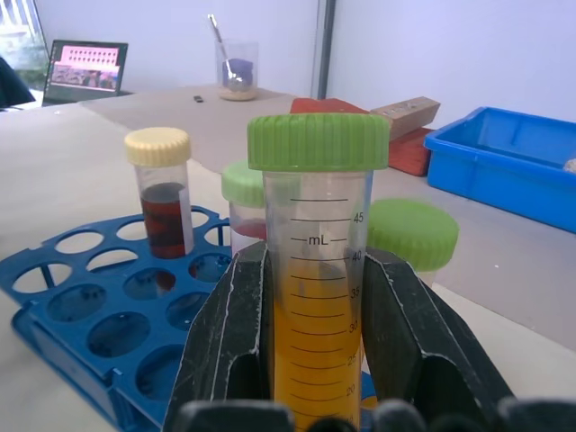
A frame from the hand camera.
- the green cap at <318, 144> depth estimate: 7.3 centimeters.
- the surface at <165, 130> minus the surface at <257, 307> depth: 13.9 centimeters.
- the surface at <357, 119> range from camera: 7.3 centimeters.
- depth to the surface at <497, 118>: 52.6 centimeters.
